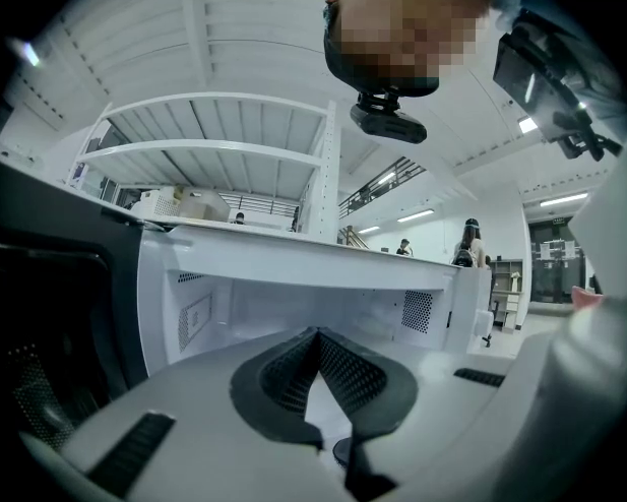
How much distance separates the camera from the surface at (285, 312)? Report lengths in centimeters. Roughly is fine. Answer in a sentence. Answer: Seen from the camera, the surface at (285, 312) lies at a depth of 35 centimeters.
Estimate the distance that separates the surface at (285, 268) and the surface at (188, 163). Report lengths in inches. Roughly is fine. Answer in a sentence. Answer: The surface at (285, 268) and the surface at (188, 163) sit about 46 inches from each other.
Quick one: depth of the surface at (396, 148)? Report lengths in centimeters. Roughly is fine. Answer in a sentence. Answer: In this image, the depth of the surface at (396, 148) is roughly 174 centimeters.
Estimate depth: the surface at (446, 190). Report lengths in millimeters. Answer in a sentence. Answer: The surface at (446, 190) sits 2684 millimeters from the camera.
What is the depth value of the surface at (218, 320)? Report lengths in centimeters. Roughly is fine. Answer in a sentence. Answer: The surface at (218, 320) appears at a camera distance of 26 centimeters.
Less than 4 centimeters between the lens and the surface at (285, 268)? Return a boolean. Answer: False
